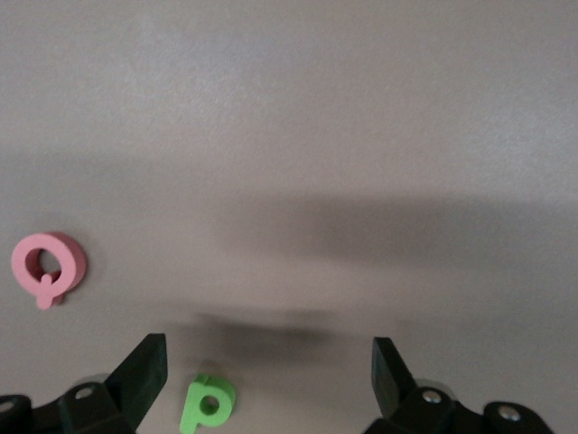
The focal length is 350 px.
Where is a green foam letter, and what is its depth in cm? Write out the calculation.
Location: (209, 402)
Endpoints: (185, 402), (230, 412)
Apparent size = √((230 − 185)² + (412 − 402)²) = 46 px
Actual size ≈ 2.4 cm
Distance = focal length × actual size / apparent size = 350 × 2.4 / 46 = 18.3 cm
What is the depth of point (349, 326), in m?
0.178
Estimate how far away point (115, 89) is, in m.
0.163
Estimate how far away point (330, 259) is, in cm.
17.2
